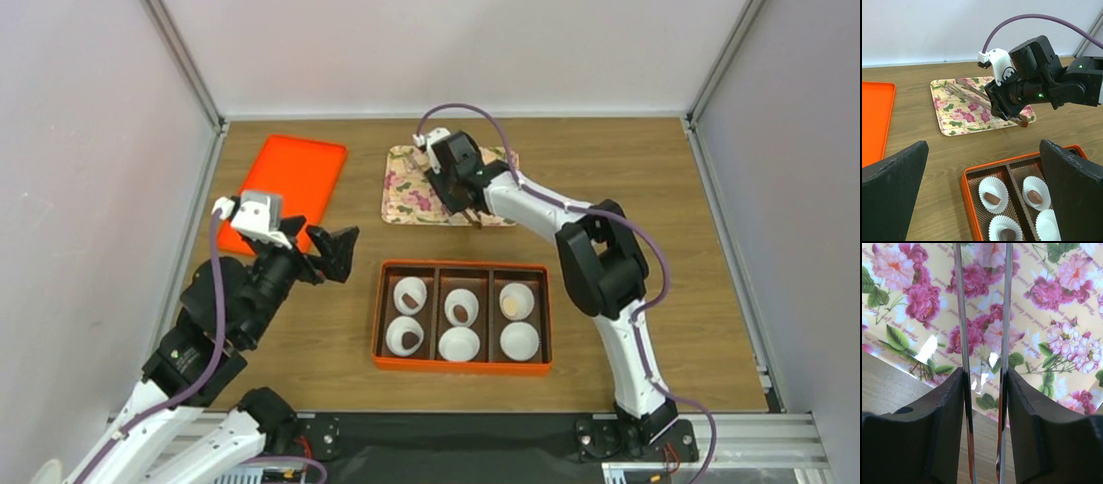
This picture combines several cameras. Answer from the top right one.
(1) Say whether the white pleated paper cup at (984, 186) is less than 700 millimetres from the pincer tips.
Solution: Yes
